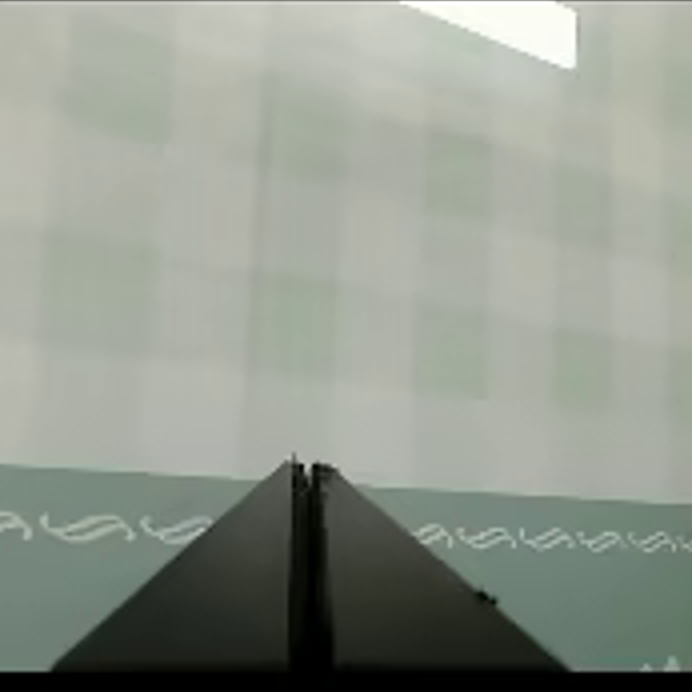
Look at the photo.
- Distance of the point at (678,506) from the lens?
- 18.5 in
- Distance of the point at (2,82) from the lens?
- 12.4 in
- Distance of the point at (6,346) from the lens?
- 12.0 in
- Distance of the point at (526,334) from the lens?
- 16.9 in
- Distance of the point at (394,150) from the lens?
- 15.8 in
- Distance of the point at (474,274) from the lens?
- 16.4 in
